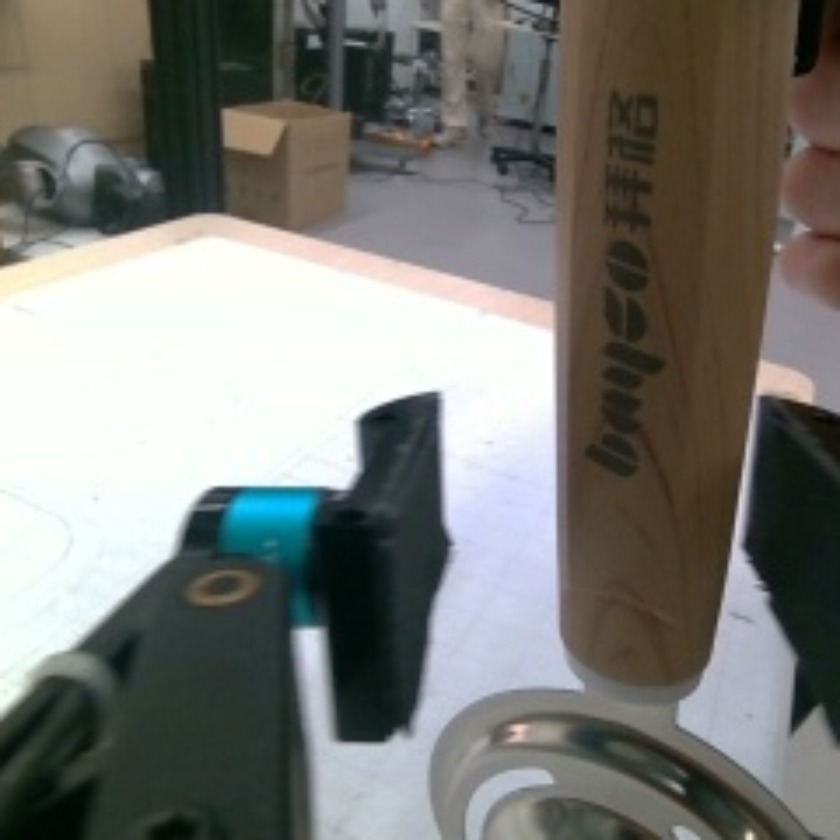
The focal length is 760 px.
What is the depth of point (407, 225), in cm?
278.8
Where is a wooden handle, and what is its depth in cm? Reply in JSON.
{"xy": [677, 64], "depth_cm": 7.2}
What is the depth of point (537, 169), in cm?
380.3
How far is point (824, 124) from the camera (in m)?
0.14
